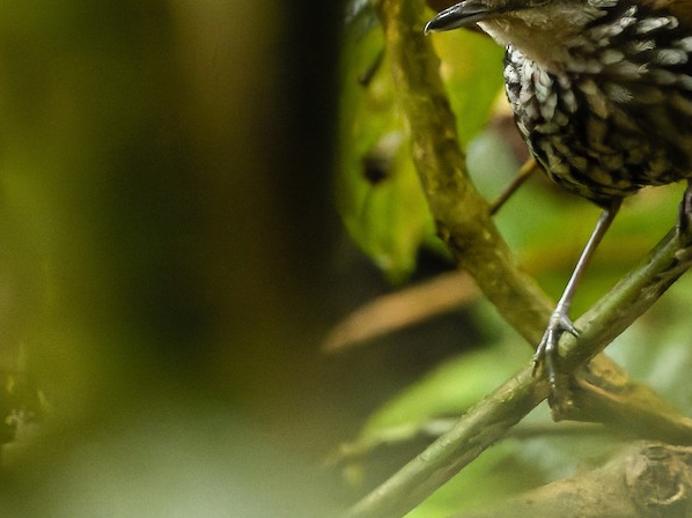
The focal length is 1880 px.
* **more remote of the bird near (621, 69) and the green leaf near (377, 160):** green leaf
